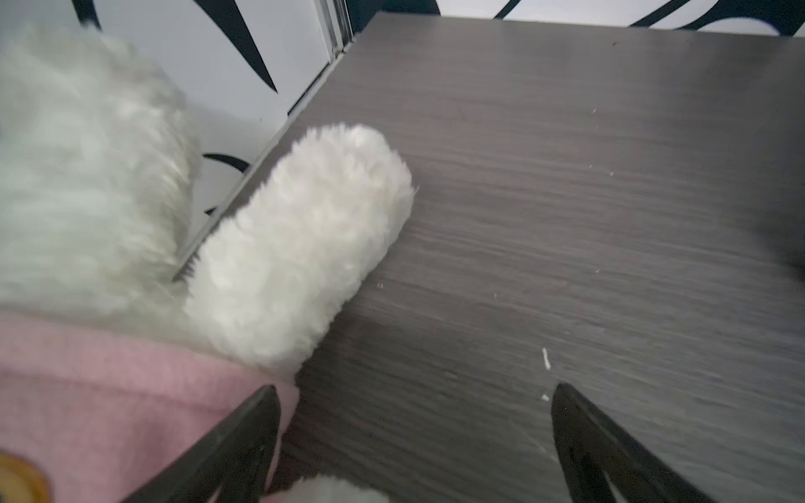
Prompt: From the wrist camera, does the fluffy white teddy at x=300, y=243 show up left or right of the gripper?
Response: Looks like left.

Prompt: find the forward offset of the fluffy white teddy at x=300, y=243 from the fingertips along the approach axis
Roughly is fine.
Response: Approximately 0.03 metres.

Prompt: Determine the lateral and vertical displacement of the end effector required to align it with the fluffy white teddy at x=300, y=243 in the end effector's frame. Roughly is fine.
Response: Go 0.04 metres left and 0.04 metres up.

